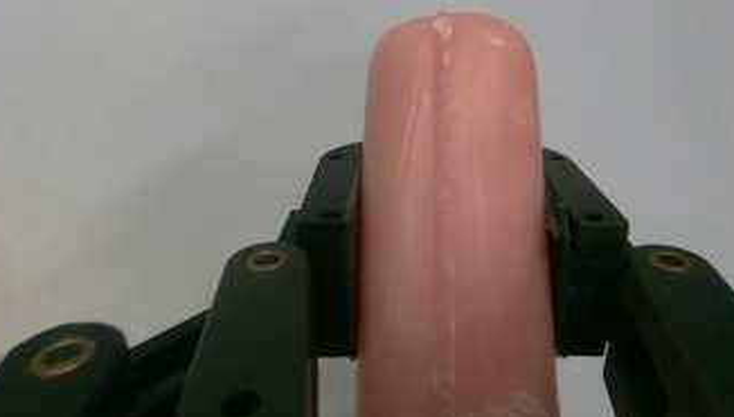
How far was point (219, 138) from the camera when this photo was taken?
0.182m

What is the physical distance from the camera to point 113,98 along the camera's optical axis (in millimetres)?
186

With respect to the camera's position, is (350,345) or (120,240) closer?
(350,345)

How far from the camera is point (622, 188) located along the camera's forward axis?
17.9 centimetres

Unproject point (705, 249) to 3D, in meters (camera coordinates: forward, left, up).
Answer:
(0.172, -0.127, -0.015)

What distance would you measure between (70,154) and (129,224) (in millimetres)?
35

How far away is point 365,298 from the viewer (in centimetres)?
8.3

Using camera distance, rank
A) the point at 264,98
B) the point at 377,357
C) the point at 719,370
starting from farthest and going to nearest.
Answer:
the point at 264,98 > the point at 377,357 > the point at 719,370

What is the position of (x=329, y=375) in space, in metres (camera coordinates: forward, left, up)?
(0.153, 0.011, -0.051)

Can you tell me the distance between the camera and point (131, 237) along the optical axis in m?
0.169

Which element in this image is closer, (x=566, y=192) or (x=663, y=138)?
(x=566, y=192)

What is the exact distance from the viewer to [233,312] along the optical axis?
2.67 inches

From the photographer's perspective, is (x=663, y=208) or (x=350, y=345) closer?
(x=350, y=345)

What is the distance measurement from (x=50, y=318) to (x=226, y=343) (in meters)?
0.127

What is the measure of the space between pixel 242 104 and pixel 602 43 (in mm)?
153

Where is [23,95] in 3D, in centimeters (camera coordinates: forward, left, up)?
(18.5, 12.3, 4.1)

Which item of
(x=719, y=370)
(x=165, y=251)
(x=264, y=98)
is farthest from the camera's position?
(x=264, y=98)

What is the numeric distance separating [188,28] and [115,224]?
0.270 ft

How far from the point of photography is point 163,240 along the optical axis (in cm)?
16.9

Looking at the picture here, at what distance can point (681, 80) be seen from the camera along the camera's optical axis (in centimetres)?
19.8

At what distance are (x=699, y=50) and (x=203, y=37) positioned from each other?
21.2 centimetres

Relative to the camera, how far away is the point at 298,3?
20.4 centimetres
